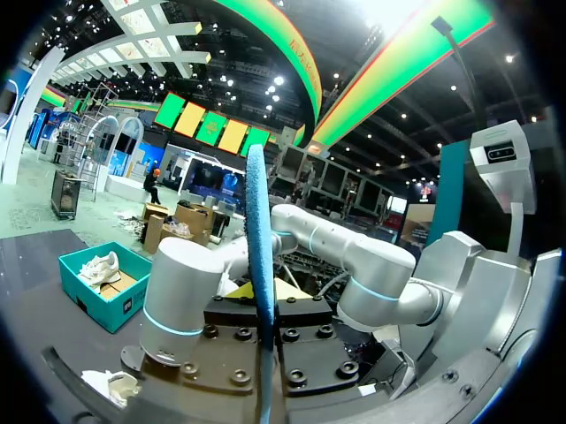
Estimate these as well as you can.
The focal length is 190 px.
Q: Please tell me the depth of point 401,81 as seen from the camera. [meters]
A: About 2.48 m.
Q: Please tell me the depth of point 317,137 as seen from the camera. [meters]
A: About 5.85 m.
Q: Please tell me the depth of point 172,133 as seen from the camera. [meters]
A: About 5.96 m.
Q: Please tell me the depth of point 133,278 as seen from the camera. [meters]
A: About 0.65 m.
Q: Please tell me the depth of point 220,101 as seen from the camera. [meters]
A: About 6.27 m.
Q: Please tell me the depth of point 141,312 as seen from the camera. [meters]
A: About 0.49 m.
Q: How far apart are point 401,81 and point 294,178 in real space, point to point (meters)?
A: About 3.24 m.
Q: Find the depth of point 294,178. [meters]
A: About 2.32 m.
